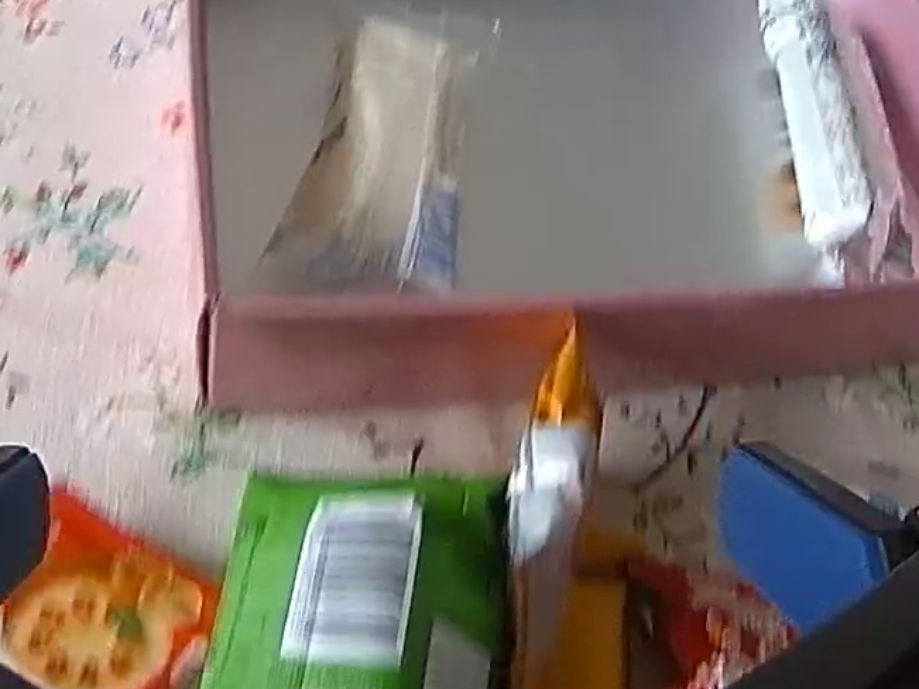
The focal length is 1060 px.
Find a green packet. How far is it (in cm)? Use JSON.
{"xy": [357, 623], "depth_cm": 17.3}
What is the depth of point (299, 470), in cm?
23.9
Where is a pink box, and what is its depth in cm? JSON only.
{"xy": [607, 171], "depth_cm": 32.0}
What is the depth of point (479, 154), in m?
0.315
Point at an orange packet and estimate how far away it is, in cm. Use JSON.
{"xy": [113, 623], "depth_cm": 19.7}
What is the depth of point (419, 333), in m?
0.226
